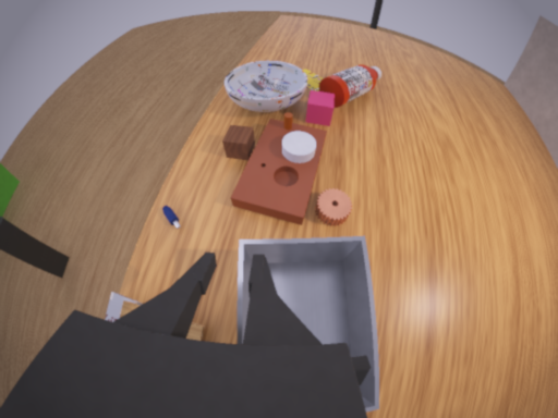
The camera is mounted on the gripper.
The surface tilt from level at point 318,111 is 89°.
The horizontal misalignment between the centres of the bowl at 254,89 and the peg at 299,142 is 144 mm.
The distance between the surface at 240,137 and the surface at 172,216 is 128 mm.
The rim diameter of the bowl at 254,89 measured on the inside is 126 mm.
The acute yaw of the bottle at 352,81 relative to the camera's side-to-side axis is 42°.
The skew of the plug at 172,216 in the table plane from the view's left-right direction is 46°.
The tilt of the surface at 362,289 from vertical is 0°.
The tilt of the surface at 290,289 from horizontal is 0°.
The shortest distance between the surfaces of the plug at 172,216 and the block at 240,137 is 102 mm.
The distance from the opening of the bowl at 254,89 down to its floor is 44 mm.
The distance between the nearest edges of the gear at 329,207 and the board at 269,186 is 9 mm.
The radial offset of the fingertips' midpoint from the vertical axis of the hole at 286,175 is 130 mm.
